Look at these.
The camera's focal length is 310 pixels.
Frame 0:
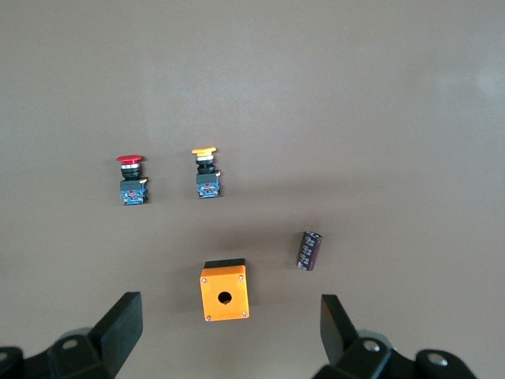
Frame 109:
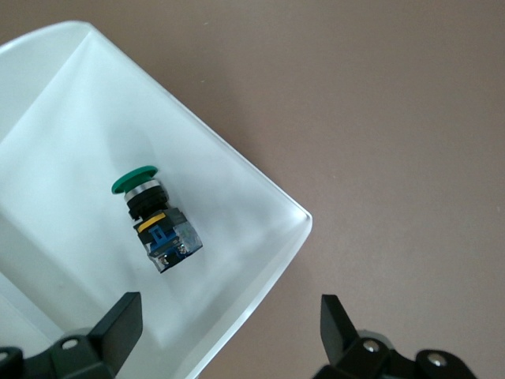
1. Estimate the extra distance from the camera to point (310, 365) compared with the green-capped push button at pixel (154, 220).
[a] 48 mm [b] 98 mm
b
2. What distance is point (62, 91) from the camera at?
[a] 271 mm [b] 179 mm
a
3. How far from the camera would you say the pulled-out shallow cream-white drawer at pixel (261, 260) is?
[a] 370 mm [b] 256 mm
b
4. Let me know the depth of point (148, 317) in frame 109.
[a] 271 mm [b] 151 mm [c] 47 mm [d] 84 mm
a
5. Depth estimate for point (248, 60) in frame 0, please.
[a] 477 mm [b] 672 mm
a
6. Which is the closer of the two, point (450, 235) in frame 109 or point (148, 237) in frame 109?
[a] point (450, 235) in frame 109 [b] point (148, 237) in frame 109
b
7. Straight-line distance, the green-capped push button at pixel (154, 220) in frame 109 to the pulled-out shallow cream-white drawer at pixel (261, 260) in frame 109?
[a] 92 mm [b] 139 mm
a
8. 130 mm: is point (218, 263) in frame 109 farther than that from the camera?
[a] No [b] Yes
b
